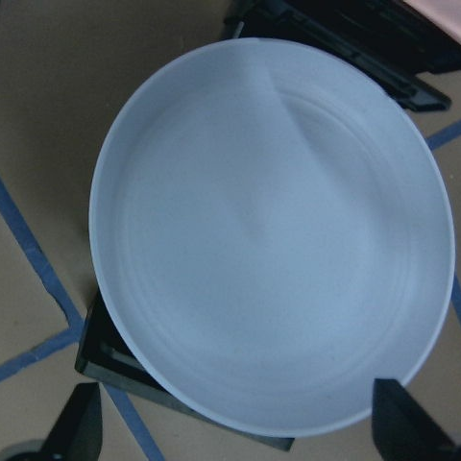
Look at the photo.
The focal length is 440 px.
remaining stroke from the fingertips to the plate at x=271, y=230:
4.1 inches.
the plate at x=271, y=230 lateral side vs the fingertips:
Right.
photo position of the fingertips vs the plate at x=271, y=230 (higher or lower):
Lower.
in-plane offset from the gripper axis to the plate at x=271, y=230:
1.2 inches to the right, 1.9 inches up.
